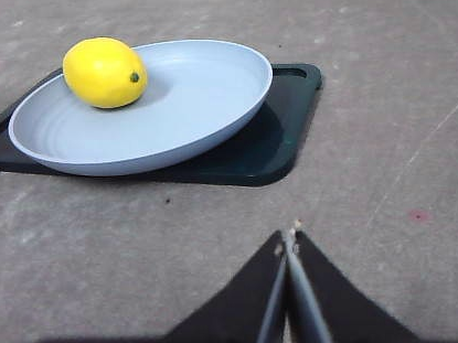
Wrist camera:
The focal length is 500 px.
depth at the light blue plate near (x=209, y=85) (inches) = 16.8
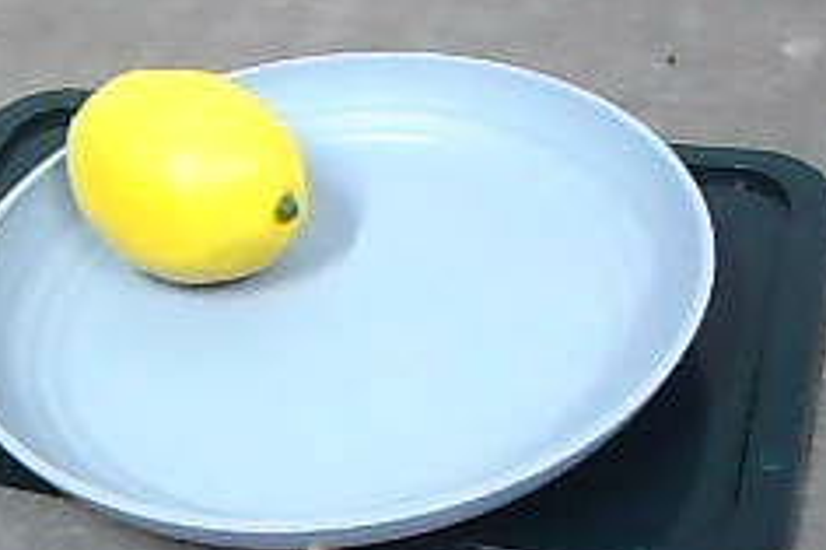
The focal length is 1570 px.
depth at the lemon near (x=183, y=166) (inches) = 16.1
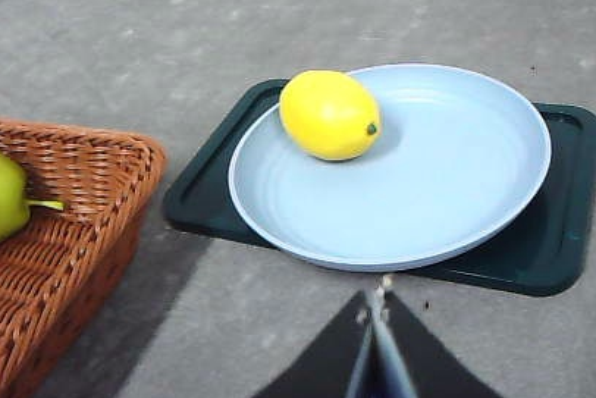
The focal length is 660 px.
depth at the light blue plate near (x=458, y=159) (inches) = 16.7
